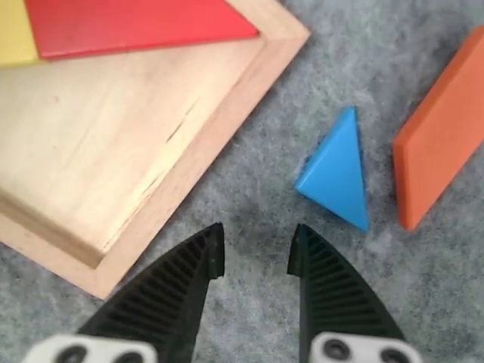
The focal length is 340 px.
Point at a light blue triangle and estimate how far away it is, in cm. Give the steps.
Pixel: (338, 174)
Endpoints: (299, 175), (363, 168)
Size in the image = sqrt((363 - 299)^2 + (175 - 168)^2) = 64 px
Real size: about 2.3 cm
Distance = focal length * real size / size in the image = 340 * 2.3 / 64 = 12.2 cm
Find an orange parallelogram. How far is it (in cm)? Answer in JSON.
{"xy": [442, 144], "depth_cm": 12.1}
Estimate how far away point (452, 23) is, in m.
0.12
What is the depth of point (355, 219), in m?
0.13
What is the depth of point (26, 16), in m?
0.10
